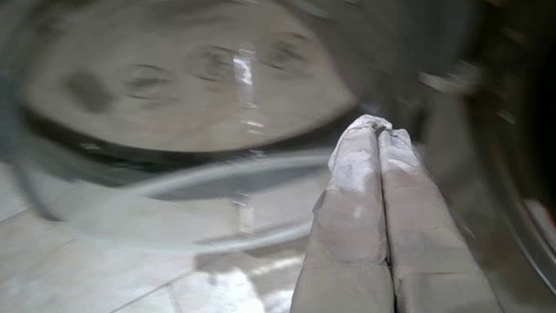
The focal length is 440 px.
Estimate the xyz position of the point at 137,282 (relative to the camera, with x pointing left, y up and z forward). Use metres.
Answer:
(0.310, -0.282, 1.014)

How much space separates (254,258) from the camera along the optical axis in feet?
3.176

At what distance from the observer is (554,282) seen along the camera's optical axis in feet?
1.788

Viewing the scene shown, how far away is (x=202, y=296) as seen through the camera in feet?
3.157

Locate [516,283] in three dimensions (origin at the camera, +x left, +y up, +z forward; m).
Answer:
(-0.374, -0.200, 0.633)

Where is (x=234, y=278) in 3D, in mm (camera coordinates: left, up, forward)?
(91, -266, 963)

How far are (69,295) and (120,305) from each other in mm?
142

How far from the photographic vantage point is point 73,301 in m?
1.047

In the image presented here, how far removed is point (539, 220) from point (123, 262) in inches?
34.72

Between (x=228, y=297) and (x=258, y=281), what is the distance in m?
0.072

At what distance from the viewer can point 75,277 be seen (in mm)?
1074

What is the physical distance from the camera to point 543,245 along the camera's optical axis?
54.8 centimetres

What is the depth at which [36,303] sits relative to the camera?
1.080 metres

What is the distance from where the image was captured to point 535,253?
1.844 feet

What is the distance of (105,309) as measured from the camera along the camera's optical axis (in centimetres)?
101.3
